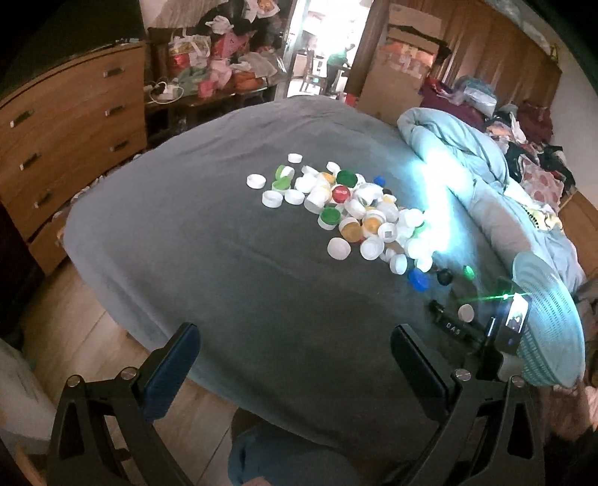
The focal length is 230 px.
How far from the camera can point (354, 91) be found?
4.762ft

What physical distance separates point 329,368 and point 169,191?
0.34 metres

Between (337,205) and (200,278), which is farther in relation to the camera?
(337,205)

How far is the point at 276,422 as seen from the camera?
172 millimetres

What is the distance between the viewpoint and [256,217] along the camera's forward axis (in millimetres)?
326

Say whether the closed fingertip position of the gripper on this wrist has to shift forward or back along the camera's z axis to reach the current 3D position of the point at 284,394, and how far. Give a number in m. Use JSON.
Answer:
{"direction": "forward", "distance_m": 0.052}

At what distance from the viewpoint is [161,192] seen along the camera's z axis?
1.033 feet

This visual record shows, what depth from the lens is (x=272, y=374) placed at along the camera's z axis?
193 mm

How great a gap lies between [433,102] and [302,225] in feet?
5.50

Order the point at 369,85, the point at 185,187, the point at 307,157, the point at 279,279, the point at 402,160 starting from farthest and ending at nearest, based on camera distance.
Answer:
the point at 369,85 → the point at 402,160 → the point at 307,157 → the point at 185,187 → the point at 279,279

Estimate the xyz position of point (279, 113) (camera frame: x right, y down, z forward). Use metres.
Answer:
(-0.057, -0.504, 0.692)

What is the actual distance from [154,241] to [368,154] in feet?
2.06

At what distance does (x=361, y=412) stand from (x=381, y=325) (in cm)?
10.8

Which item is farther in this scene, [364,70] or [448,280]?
[364,70]

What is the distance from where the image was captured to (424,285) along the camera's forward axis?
12.10 inches

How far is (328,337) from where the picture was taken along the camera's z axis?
23.0cm

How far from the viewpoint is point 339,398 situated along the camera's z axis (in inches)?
7.46

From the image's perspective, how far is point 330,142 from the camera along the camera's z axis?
2.013 ft

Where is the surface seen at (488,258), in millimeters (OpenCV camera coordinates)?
(540, 1, 473)

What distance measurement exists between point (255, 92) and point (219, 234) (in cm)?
163.8

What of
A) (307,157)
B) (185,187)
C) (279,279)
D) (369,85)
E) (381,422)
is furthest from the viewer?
(369,85)

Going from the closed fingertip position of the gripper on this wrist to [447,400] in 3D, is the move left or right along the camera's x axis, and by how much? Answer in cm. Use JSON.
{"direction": "right", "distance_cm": 5.2}

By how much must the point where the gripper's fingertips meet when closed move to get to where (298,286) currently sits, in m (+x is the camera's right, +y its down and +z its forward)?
(0.004, -0.001, 0.132)

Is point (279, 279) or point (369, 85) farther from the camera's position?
point (369, 85)

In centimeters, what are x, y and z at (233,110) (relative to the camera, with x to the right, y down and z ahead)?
(-41.9, -99.9, 128.9)

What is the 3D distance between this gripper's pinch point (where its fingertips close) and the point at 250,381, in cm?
10.2

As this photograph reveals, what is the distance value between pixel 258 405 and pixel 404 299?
233 mm
